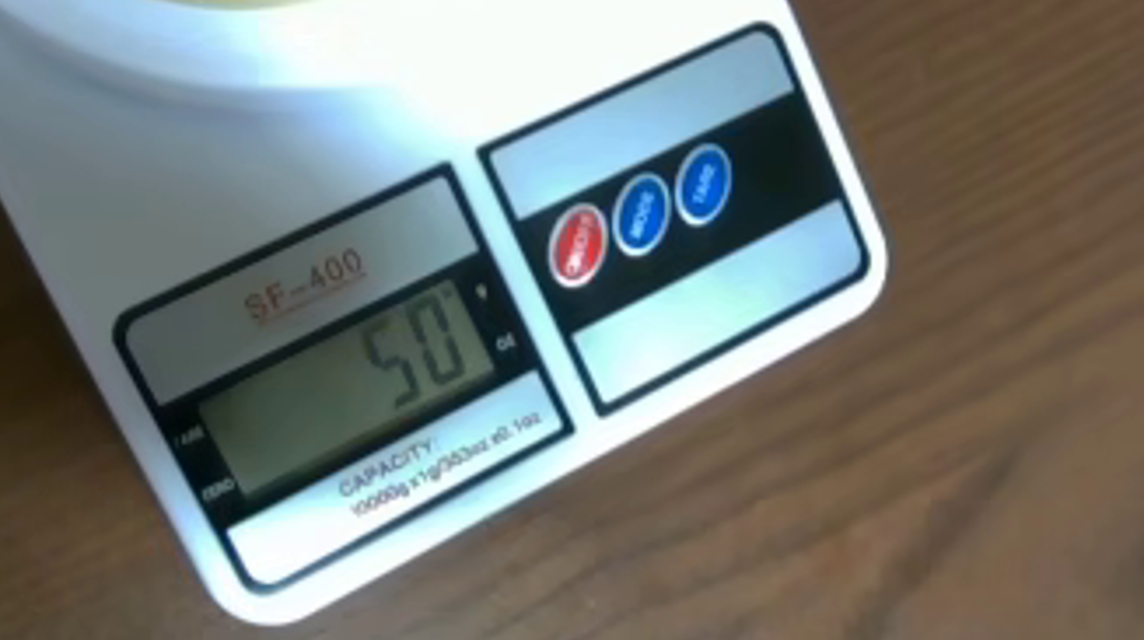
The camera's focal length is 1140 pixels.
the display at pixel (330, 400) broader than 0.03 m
no

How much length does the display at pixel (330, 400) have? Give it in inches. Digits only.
2.0

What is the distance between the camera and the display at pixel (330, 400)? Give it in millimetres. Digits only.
204

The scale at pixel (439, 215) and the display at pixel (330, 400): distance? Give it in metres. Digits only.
0.039

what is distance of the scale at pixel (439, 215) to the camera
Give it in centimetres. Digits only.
20.7

